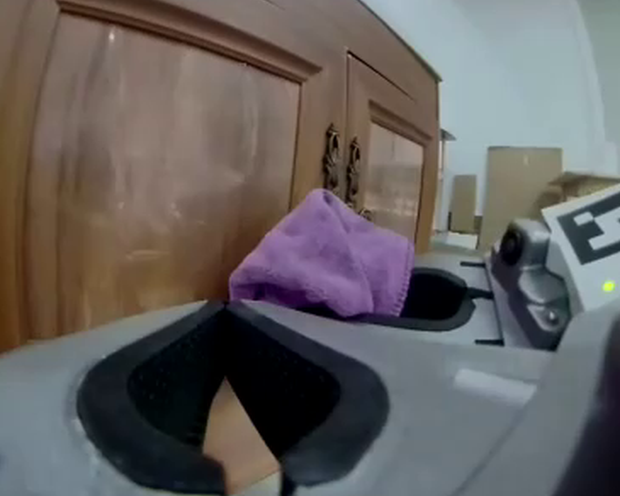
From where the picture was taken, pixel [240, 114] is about 14.5cm away.
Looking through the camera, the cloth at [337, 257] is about 13.6cm away.
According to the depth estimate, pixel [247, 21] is 12.1cm from the camera.
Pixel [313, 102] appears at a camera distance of 18.4cm.
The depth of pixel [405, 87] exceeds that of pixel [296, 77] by 13.5cm.
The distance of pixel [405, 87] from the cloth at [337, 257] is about 29.0cm.
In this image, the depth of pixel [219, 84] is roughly 12.8cm.
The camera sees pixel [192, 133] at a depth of 12.5cm.
